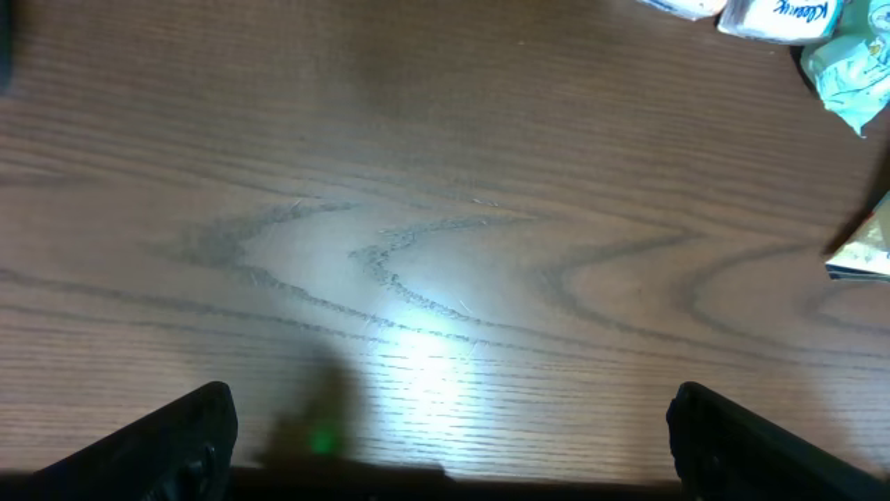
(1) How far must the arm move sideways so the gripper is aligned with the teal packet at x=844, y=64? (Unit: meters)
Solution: right 0.218
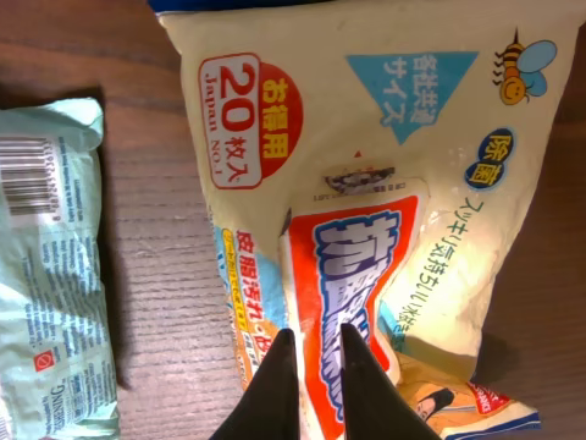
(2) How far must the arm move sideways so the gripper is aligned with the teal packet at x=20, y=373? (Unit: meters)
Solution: left 0.085
